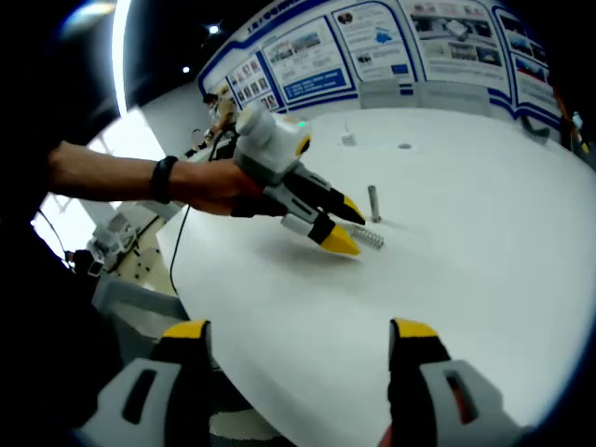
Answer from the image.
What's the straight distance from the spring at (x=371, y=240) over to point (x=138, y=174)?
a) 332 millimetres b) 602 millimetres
a
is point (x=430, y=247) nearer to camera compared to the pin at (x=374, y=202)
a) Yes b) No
a
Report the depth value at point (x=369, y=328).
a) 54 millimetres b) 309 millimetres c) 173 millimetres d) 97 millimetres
c
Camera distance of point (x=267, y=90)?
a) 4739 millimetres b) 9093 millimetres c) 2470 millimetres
c
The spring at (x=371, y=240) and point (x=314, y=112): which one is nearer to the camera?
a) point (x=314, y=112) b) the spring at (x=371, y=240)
b
